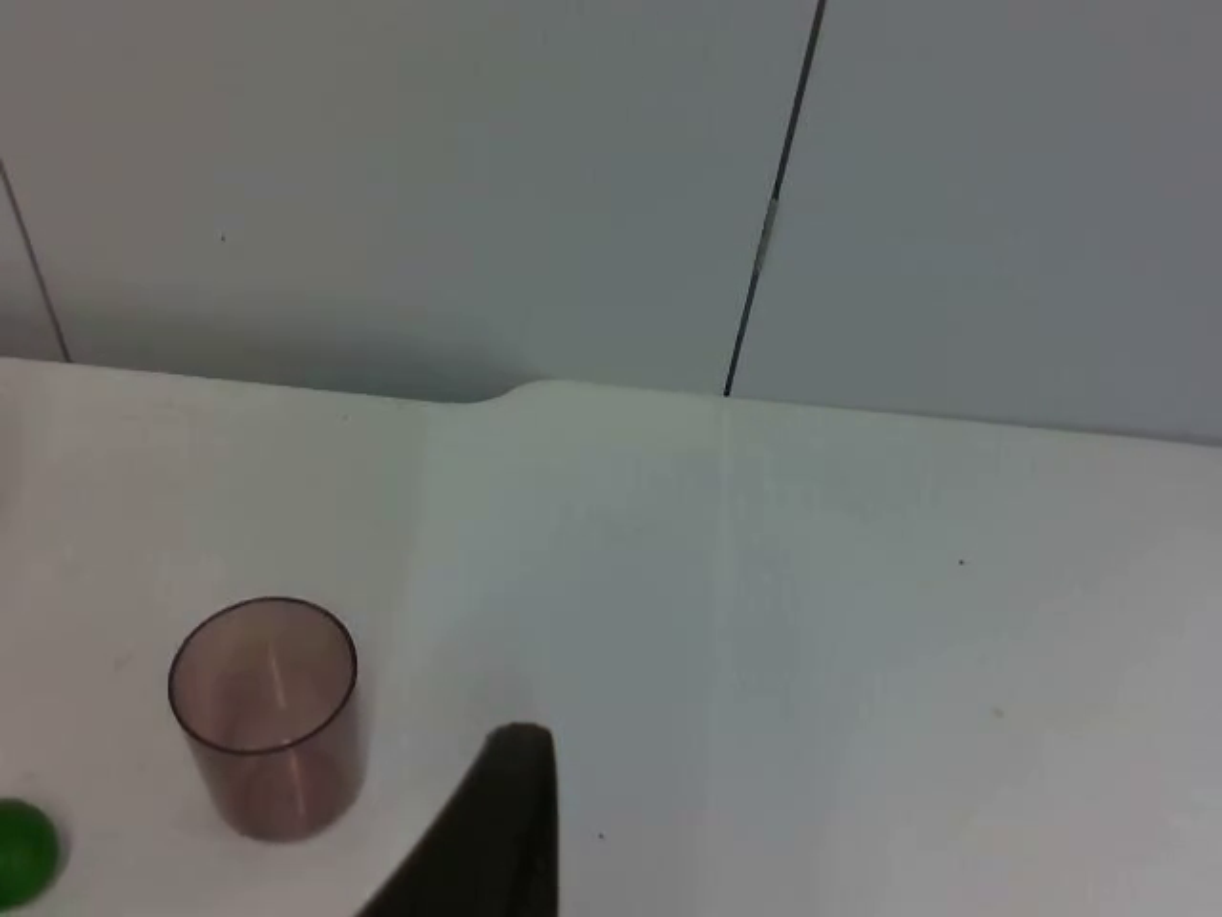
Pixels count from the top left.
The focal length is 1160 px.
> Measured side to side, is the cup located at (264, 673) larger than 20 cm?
no
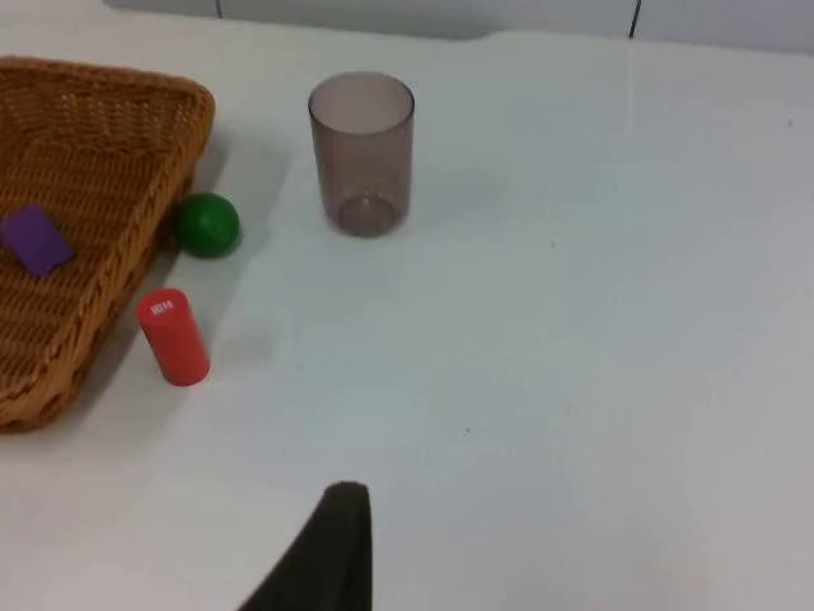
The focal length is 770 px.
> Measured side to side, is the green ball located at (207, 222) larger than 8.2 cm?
no
